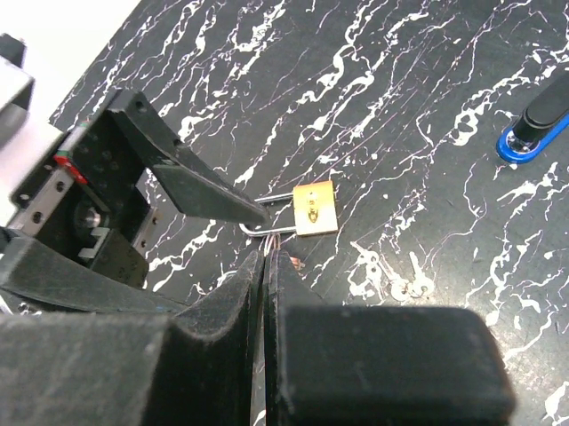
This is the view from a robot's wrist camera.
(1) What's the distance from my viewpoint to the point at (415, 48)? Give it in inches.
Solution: 16 in
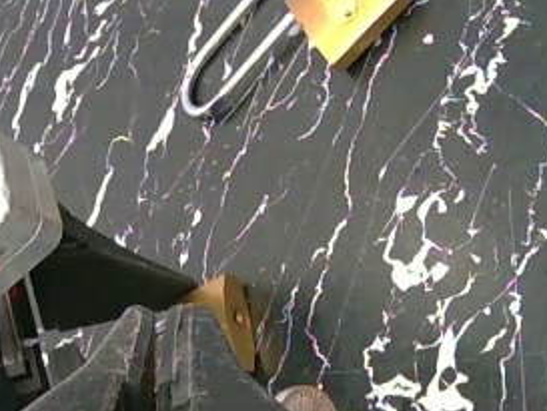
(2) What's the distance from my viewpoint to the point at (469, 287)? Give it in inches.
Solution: 12 in
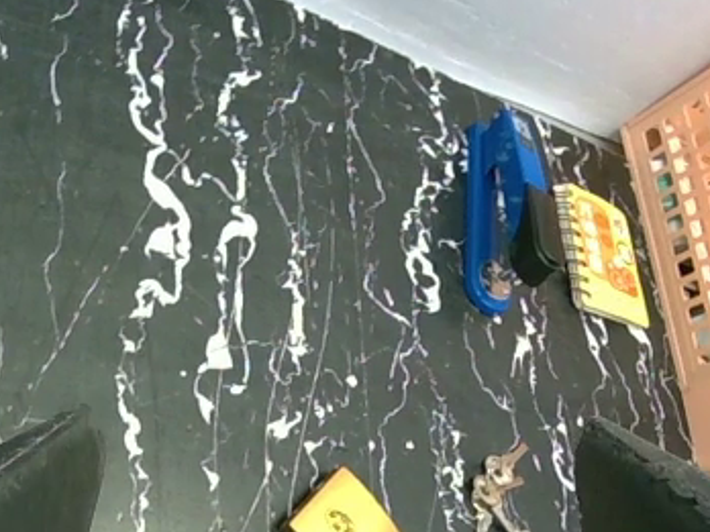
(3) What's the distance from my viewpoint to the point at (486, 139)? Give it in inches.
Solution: 23 in
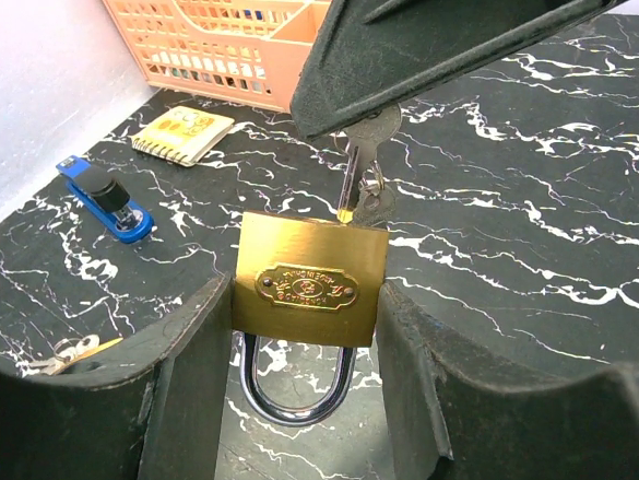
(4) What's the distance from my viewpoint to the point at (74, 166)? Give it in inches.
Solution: 17 in
